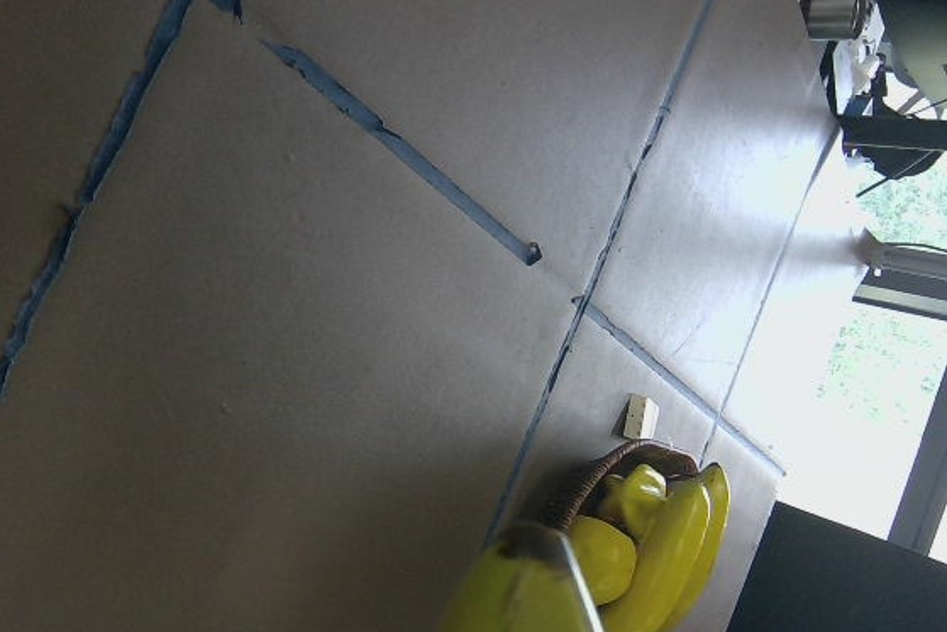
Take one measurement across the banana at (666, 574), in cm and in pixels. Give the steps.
Actual size ≈ 4.5 cm
Edge pixels: (637, 557), (685, 586)
Apparent size = √((685 − 637)² + (586 − 557)²) = 56 px
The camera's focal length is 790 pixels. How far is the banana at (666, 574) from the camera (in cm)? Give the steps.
Distance = focal length × actual size / apparent size = 790 × 4.5 / 56 = 63.5 cm
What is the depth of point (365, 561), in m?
0.50
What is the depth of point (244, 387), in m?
0.39
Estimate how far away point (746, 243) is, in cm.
86.1
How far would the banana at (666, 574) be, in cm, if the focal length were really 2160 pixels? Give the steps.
Distance = focal length × actual size / apparent size = 2160 × 4.5 / 56 = 173.6 cm
